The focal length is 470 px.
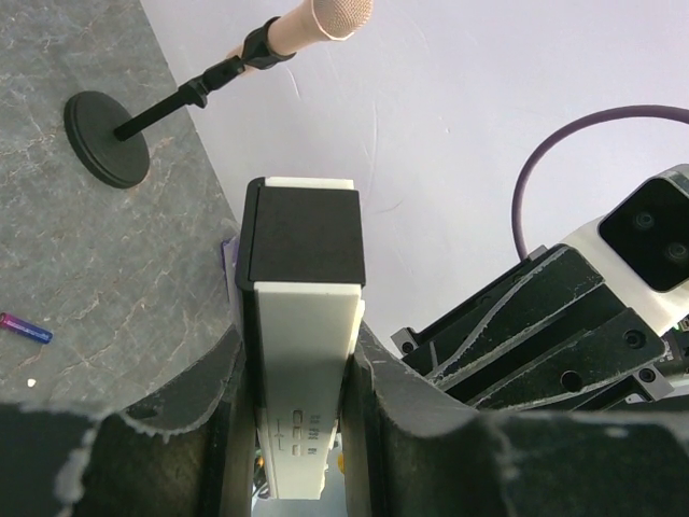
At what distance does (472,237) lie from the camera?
789 millimetres

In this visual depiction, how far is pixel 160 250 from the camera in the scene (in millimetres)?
553

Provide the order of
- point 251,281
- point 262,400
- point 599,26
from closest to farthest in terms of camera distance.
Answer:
1. point 251,281
2. point 262,400
3. point 599,26

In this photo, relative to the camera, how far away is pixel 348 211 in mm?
90

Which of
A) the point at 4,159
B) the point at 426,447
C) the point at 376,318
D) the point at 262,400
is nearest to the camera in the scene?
the point at 426,447

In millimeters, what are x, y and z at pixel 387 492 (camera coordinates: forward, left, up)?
(65, -6, -32)

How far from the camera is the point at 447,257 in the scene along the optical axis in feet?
2.641

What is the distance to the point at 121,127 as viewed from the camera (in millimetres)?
507

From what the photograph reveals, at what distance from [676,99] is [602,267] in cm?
62.5

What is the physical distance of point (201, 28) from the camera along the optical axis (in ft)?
2.490

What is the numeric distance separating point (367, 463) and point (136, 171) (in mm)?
533

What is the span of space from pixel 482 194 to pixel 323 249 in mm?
726

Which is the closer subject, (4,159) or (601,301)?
(601,301)

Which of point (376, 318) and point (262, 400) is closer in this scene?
point (262, 400)

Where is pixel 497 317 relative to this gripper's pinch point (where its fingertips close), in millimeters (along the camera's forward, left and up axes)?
(51, -78, -5)

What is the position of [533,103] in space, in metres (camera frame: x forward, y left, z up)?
(0.719, -0.282, 0.233)

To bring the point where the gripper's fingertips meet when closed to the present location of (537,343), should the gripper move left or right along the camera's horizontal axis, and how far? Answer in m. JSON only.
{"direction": "right", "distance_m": 0.094}

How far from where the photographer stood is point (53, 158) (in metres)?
0.435

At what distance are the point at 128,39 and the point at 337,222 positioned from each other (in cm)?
69.3

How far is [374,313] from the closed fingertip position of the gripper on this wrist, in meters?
0.714

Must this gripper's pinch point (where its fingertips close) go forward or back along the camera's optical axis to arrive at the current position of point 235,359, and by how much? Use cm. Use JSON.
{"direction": "back", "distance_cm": 5.1}

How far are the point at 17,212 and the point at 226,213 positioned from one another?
15.20 inches

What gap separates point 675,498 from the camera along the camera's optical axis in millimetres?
33

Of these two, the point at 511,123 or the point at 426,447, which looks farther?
the point at 511,123

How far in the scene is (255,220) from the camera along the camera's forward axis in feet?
0.288

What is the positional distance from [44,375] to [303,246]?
372 mm

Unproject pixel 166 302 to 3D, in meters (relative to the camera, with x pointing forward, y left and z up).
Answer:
(0.534, 0.212, -0.052)
